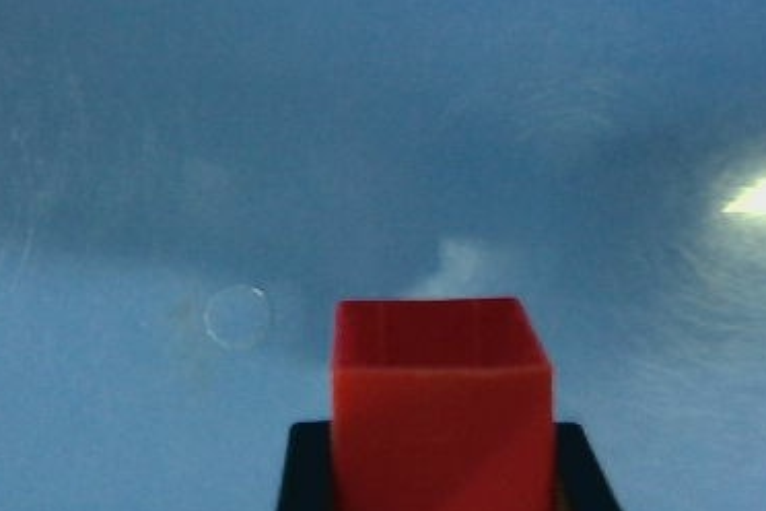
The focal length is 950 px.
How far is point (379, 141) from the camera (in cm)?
23.1
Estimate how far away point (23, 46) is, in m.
0.224
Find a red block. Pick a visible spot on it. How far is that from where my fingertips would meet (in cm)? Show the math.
Where the fingertips would meet: at (445, 474), depth ≈ 16.0 cm
Red block: at (441, 431), depth ≈ 14.0 cm
Forward = object depth - fingertip depth = 14.0 - 16.0 = -2.0 cm
Right of the fingertips ≈ -0.2 cm
Down from the fingertips ≈ -1.4 cm
Total distance = √(forward² + right² + down²) = √((-2.0)² + (-0.2)² + (-1.4)²) = 2.4 cm
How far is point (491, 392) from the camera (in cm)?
14.0
